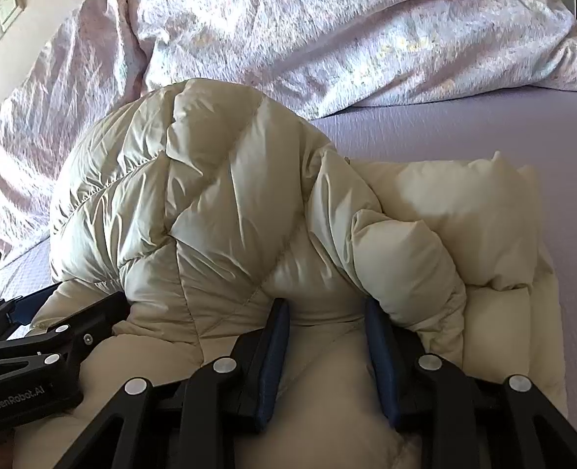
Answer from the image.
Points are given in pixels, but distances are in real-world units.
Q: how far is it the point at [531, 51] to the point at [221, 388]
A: 40.7 cm
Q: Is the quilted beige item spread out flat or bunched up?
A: It is bunched up, with thick folds and creases.
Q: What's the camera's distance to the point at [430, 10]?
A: 23.3 cm
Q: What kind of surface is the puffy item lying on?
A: A smooth, pale purple-grey surface
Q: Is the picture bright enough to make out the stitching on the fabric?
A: Yes, bright and clear
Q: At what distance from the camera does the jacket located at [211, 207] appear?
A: 9.5 cm
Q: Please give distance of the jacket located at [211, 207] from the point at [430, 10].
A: 31.8 cm
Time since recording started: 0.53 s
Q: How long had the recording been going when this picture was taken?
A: The recording had been going for 0.53 s.
